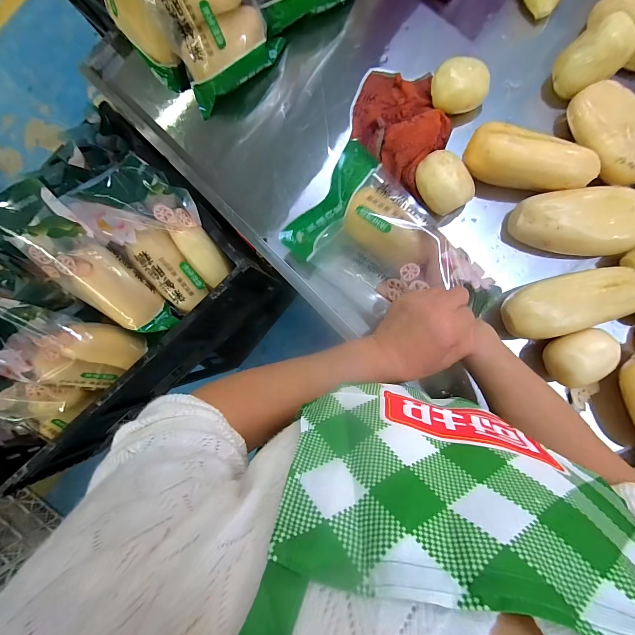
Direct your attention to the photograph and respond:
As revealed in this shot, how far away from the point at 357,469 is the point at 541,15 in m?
0.68

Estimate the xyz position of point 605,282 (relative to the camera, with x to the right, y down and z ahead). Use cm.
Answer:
(36.6, -4.4, 40.5)

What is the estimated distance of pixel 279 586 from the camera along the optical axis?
0.424 feet

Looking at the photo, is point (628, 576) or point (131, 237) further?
point (131, 237)

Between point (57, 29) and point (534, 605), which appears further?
point (57, 29)

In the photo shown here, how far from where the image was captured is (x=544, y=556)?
14.3cm

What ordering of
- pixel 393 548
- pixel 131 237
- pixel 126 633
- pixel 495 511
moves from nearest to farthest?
1. pixel 126 633
2. pixel 393 548
3. pixel 495 511
4. pixel 131 237

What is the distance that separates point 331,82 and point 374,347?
2.063ft

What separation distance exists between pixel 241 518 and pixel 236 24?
0.63m

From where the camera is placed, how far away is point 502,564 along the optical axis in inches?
5.39

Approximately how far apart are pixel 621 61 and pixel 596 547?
0.57m

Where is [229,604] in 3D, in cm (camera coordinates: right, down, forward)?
(-3.6, 11.7, 13.0)

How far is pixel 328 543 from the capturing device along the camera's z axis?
0.15 m

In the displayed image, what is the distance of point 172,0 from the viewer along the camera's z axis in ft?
1.42

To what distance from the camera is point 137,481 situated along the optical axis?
0.654 ft

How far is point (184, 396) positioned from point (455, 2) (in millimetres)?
702

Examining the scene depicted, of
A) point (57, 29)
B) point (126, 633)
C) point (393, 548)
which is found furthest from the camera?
point (57, 29)

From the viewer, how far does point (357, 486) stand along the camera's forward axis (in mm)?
179

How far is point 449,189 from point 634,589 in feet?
1.36

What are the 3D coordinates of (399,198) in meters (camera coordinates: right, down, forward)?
(0.106, -0.153, 0.411)

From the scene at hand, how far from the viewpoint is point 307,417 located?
22.8cm

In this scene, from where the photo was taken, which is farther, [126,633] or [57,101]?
[57,101]

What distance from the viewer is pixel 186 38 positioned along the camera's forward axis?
0.47m
